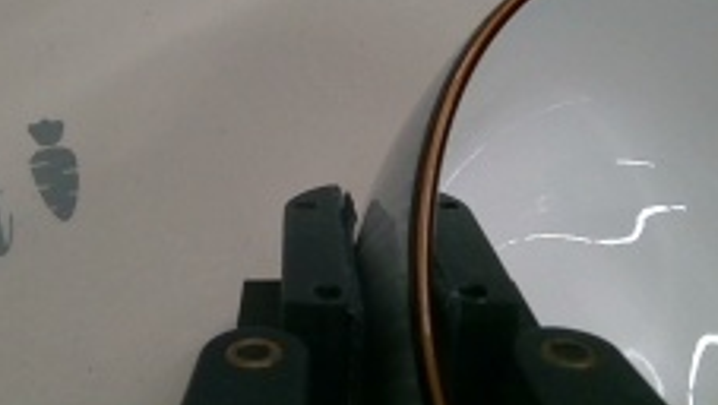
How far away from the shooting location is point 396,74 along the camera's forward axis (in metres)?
0.160

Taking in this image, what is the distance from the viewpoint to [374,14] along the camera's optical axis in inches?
6.45

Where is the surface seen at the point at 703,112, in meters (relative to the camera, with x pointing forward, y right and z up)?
(0.120, 0.057, 0.015)

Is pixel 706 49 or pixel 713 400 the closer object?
pixel 706 49

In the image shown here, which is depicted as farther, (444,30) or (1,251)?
(444,30)

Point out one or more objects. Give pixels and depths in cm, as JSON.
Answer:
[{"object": "small carrot", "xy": [58, 162], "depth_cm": 12.3}]

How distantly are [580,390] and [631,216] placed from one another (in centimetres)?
8.4

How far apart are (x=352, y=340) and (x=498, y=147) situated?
0.065 m

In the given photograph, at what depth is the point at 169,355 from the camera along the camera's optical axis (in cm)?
11.9

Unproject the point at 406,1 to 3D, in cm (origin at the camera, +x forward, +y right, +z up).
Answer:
(16.9, 1.1, 4.9)

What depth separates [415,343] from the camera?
7.0cm

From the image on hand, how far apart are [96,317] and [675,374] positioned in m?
0.114

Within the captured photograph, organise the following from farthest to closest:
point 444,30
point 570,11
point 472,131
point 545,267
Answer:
point 444,30
point 545,267
point 472,131
point 570,11

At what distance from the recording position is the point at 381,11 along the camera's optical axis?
165 millimetres

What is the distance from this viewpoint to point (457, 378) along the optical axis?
0.249 feet

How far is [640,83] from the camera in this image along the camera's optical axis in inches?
4.62

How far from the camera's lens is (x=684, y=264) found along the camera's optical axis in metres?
0.141
